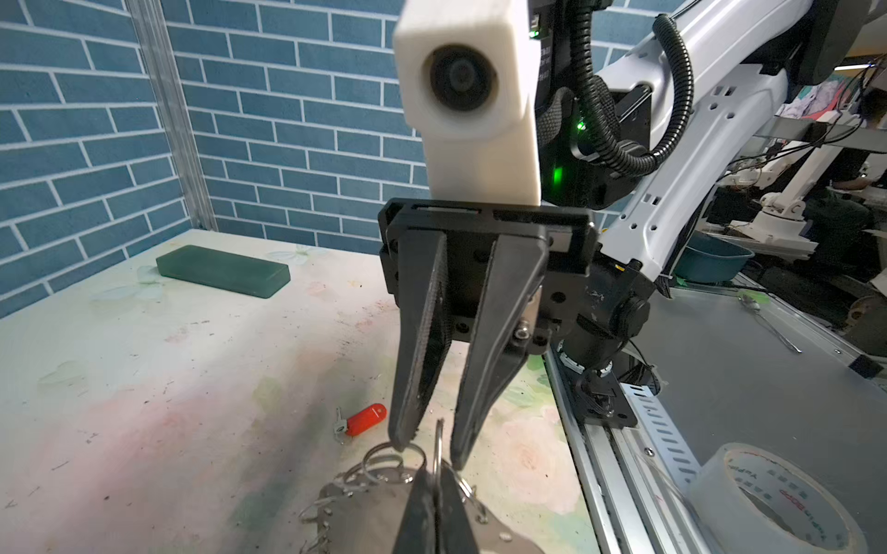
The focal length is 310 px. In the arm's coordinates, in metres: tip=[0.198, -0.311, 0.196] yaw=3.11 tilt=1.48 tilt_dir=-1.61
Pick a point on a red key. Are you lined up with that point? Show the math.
Red key: at (365, 420)
Spot straight below the gripper: below the picture
Error right in the picture: about -0.049 m
Error up in the picture: about 0.163 m
Picture right, in the arm's axes = (cos(yaw), sin(yaw)) = (cos(3.11), sin(3.11)) = (-1.000, 0.032)
Picture up, in the arm's axes = (-sin(yaw), cos(yaw)) = (-0.032, -1.000)
Move = error right * picture right + error up * picture up = -0.049 * (-1.000, 0.032) + 0.163 * (-0.032, -1.000) = (0.044, -0.165) m
New position = tip + move = (0.198, -0.311) + (0.044, -0.165) = (0.242, -0.476) m
Distance to move = sqrt(0.044^2 + (-0.165)^2) = 0.171 m
Lined up (within 0.02 m)? 0.171 >= 0.02, so no
